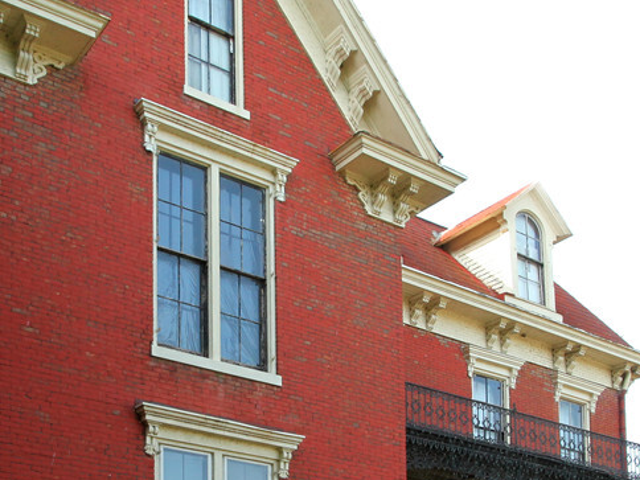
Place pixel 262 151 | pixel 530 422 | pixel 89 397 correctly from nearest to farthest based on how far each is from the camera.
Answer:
pixel 89 397 → pixel 262 151 → pixel 530 422

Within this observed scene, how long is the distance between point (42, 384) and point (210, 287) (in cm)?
285

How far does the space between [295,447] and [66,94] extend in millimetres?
5310

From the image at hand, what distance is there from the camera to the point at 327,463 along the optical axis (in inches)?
622

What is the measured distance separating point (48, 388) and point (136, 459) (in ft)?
4.66

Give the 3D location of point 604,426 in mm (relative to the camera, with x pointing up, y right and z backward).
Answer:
(-4081, 6194, -26605)

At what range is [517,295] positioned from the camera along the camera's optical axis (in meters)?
25.1

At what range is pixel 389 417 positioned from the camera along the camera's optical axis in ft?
55.6

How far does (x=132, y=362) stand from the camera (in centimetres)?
1380

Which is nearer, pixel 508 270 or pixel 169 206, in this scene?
pixel 169 206

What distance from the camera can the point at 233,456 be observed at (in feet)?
48.2

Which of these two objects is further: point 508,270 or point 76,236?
point 508,270

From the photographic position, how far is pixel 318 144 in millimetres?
16934

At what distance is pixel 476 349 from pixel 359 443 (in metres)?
7.57

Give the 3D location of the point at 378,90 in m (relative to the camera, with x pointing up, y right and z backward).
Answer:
(2.18, 0.85, -17.65)

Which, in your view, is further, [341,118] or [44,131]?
[341,118]

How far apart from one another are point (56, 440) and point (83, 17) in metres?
4.83

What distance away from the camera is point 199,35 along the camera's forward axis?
15918mm

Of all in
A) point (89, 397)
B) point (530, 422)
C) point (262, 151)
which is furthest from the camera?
point (530, 422)

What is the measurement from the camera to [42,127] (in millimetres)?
13583

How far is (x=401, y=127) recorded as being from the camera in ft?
58.3

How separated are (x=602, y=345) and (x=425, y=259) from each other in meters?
4.94

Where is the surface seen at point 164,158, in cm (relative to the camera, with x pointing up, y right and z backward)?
(103, -196, -1495)
